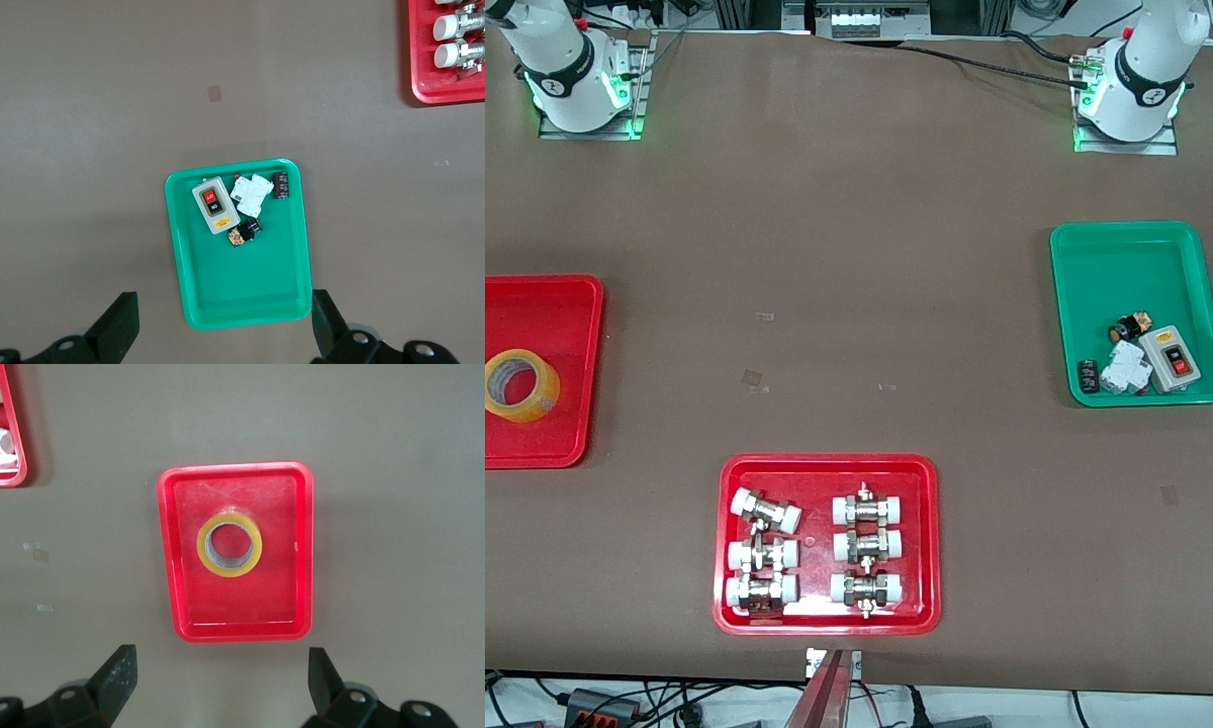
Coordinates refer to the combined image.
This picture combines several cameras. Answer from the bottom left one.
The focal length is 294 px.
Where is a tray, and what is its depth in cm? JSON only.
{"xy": [227, 603], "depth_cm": 58.5}
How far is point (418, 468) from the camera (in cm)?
50.8
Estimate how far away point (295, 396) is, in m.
0.485
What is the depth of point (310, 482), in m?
0.492
